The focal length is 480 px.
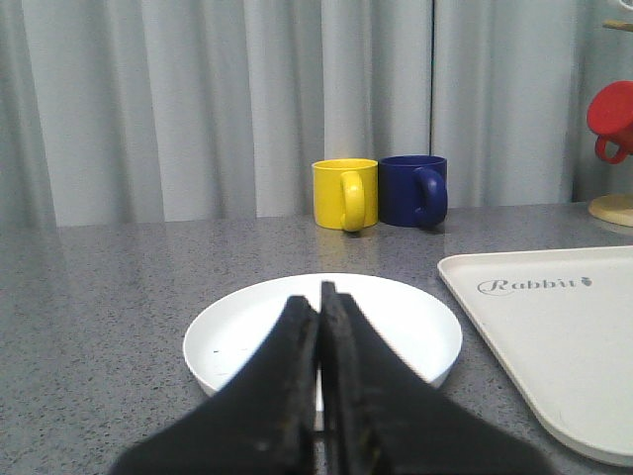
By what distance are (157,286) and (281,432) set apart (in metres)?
0.44

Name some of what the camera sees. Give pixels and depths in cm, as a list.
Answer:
- white plate (237, 337): 36.3 cm

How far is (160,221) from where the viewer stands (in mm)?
732

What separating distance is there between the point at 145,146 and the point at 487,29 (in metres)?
0.50

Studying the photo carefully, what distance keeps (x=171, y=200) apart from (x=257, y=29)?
270mm

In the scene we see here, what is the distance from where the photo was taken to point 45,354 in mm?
356

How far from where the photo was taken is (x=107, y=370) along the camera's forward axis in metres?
0.33

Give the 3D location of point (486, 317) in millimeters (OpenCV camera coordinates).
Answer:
(129, 78, 372)

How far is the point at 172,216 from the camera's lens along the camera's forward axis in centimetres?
71.8

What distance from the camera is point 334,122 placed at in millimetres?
685

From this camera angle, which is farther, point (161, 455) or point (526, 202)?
point (526, 202)

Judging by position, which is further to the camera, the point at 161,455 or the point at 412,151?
the point at 412,151

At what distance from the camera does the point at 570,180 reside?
703mm

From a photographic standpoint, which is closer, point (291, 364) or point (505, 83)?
point (291, 364)

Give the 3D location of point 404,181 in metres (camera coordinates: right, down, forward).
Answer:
(0.109, -0.043, 0.610)

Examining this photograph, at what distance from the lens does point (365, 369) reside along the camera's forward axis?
0.08m

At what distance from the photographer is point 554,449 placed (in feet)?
0.78

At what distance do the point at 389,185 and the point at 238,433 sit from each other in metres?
0.58
